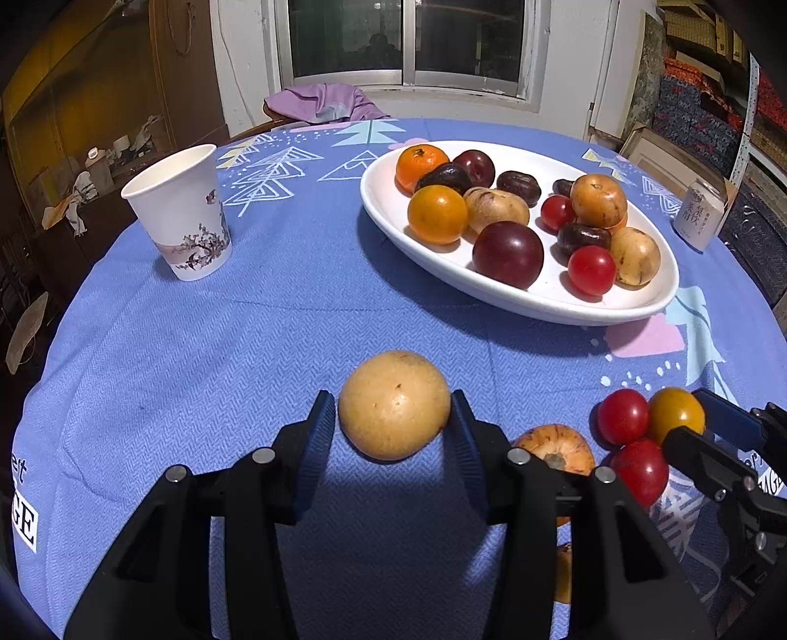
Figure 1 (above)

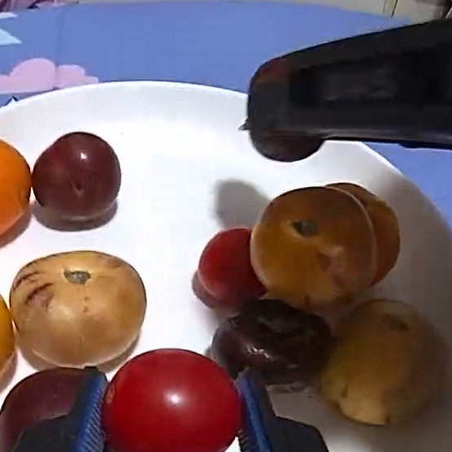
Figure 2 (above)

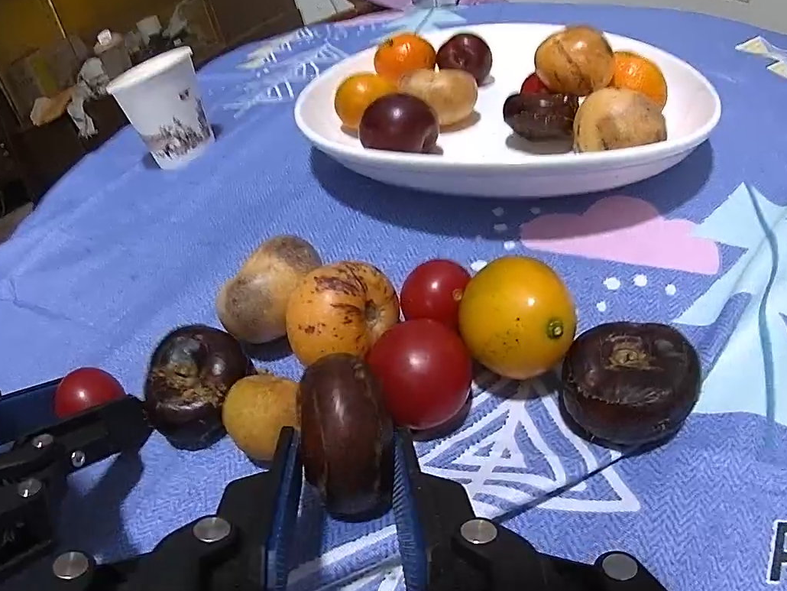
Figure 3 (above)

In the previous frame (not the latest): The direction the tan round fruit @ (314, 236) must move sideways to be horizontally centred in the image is left.
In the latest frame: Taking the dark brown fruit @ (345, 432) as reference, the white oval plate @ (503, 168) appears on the right side in the photo.
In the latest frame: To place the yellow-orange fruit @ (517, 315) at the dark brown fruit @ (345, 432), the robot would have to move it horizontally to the left in the image.
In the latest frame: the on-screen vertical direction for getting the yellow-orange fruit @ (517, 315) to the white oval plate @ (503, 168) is up
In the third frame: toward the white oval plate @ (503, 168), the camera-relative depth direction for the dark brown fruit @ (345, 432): farther
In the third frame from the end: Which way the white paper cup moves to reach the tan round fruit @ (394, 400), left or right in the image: right.
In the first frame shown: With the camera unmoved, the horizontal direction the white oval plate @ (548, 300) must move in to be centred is left.
